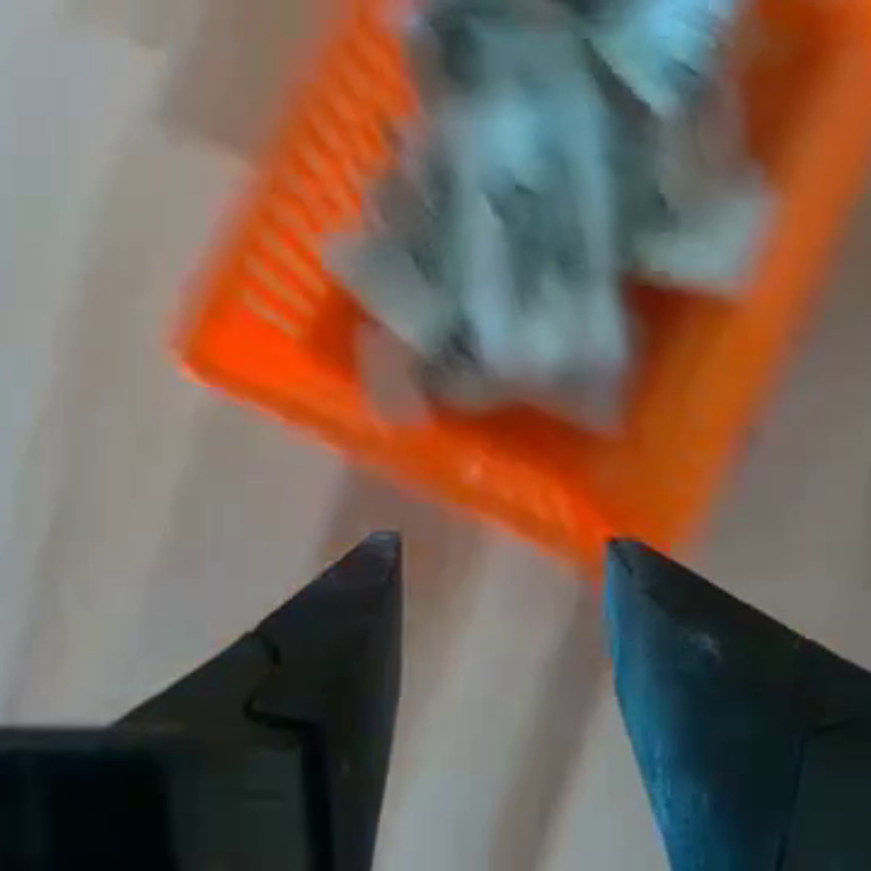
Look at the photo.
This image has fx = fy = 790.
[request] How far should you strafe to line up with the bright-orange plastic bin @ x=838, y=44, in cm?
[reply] 8.6 centimeters right
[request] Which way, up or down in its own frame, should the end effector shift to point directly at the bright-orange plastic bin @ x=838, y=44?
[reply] up
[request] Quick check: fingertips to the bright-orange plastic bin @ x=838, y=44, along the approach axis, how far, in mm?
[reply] ~115 millimeters
